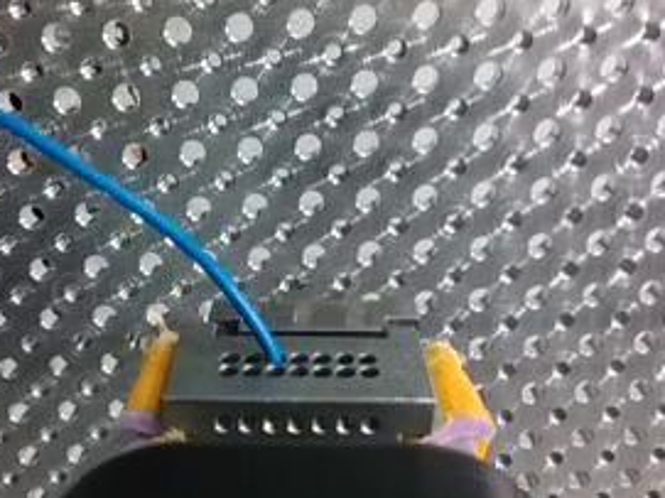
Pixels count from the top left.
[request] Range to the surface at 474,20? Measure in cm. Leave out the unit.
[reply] 24.5
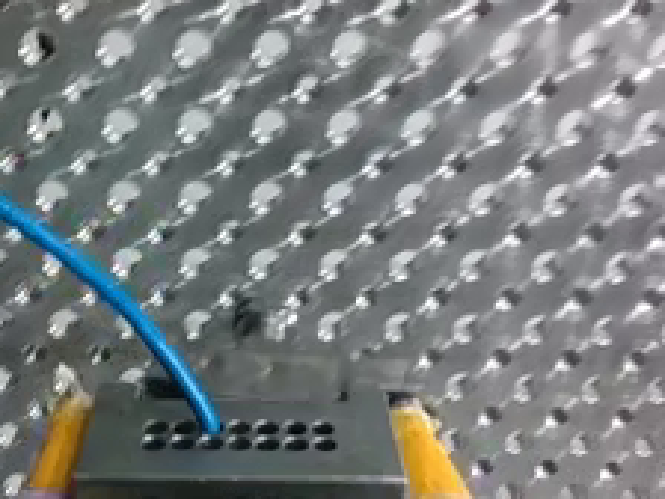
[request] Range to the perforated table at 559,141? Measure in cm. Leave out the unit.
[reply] 25.4
